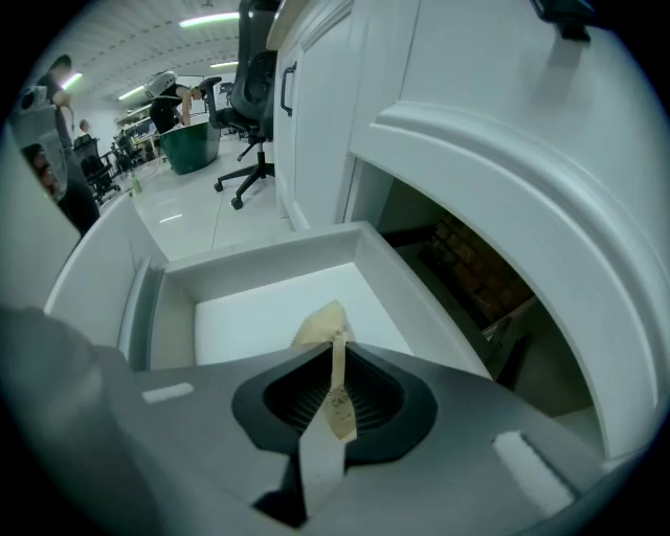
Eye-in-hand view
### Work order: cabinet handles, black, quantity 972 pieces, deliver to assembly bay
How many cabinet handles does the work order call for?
972 pieces

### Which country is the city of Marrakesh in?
Marrakesh is in Morocco.

### how about the spot at pixel [402, 339], is it farther than 30 centimetres from the camera
no

### Can you tell how far the open drawer at [262, 313] is from the camera in cm?
15.2 centimetres

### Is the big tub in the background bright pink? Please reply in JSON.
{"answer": "no"}

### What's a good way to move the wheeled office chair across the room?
Roll it slowly on its casters, keeping a steady hand on the backrest.

### Let me know the depth of the spot at pixel [196, 316]. Use cm.
13.4 centimetres

### How far into the scene is the spot at pixel [246, 295], counting from the camera in cm?
16.1 centimetres

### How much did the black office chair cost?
Can't tell from the photo.

